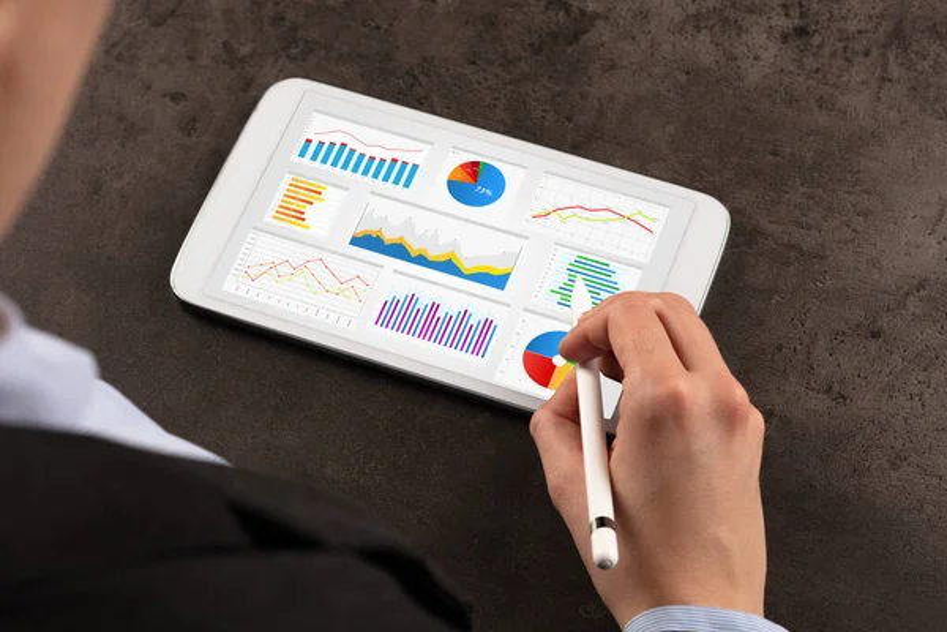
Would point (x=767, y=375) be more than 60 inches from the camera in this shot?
no
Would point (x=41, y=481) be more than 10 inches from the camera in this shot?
yes
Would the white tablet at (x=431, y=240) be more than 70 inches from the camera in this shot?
no
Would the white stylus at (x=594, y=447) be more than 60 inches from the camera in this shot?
no
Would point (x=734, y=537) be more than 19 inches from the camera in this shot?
yes
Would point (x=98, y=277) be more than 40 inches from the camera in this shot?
no
